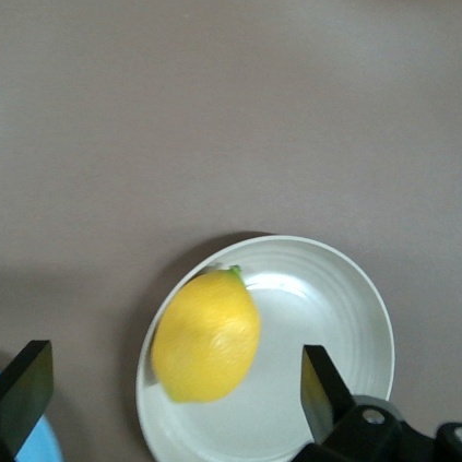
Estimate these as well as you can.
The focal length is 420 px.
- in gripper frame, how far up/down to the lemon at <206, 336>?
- The gripper should go 2.2 centimetres down.
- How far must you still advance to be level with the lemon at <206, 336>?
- 8.0 centimetres more.
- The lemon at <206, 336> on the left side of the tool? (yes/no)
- No.
